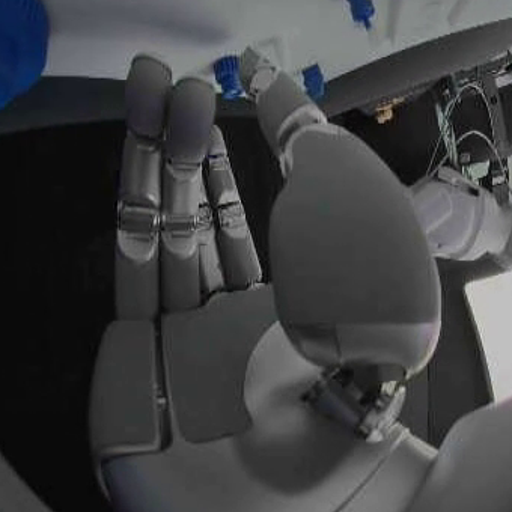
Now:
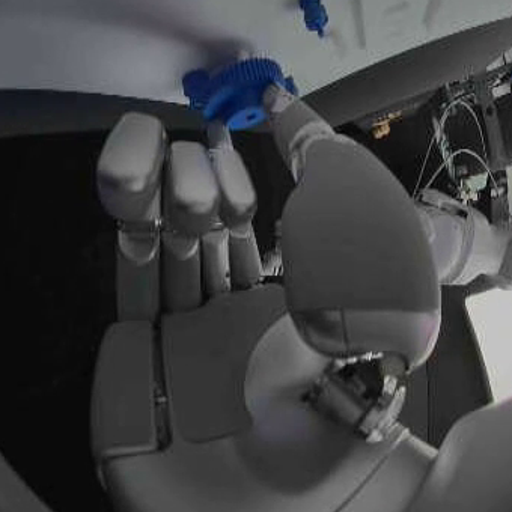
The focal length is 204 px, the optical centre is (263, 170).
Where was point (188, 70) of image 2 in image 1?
[221, 56]
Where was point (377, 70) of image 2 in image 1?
[396, 58]
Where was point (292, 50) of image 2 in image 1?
[327, 38]
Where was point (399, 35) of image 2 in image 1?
[426, 28]
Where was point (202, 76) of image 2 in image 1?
[234, 62]
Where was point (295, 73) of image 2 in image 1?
[324, 60]
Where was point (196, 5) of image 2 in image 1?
out of view
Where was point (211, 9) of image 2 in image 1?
out of view
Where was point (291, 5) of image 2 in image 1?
out of view
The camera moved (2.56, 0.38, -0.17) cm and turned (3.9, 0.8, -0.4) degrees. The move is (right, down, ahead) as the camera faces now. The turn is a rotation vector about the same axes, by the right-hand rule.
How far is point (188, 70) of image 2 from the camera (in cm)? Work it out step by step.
Match in image 1: (221, 56)
Lens distortion: too large to triangulate
Depth ≈ 13.6 cm
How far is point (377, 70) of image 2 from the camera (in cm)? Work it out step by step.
Match in image 1: (396, 58)
Lens distortion: too large to triangulate
Depth ≈ 25.1 cm
